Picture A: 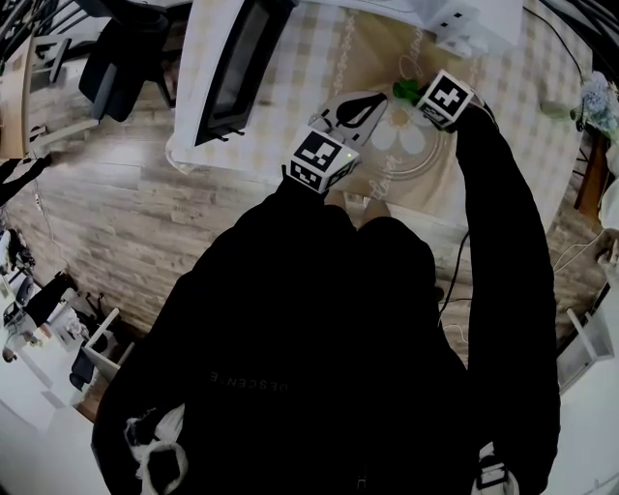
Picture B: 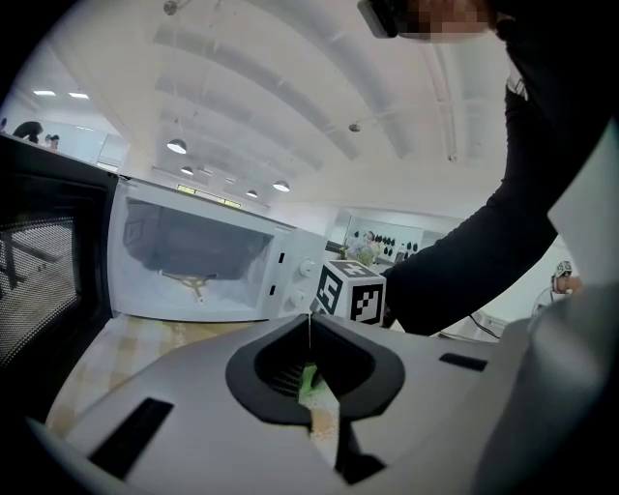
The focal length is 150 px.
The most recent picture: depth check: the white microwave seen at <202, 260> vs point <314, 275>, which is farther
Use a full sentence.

Depth comparison of the white microwave seen at <202, 260> and point <314, 275>: the farther is the white microwave seen at <202, 260>.

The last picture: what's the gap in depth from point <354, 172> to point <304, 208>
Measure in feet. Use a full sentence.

Relative to point <354, 172>, point <304, 208> is further back by 5.1 feet.

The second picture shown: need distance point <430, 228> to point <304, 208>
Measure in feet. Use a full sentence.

distance from point <430, 228> to point <304, 208> is roughly 13.9 feet

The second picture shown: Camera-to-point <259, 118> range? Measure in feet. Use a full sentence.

Judging by eye, point <259, 118> is 9.4 feet from the camera.

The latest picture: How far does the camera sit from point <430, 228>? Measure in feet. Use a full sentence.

The z-distance from the camera to point <430, 228> is 11.9 feet.

